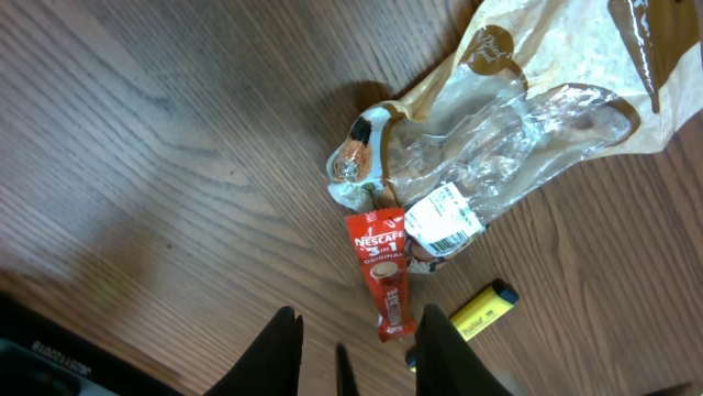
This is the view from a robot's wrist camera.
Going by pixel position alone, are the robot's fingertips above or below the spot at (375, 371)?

above

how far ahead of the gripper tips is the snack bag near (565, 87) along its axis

roughly 11.5 cm

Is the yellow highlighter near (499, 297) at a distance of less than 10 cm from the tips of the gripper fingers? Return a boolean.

false

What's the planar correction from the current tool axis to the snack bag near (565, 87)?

right: 10.8 cm and up: 4.4 cm

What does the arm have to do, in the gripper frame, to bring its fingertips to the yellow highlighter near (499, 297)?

right: 11.7 cm, down: 12.2 cm and forward: 14.8 cm

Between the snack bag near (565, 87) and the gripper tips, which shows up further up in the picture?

the snack bag near (565, 87)

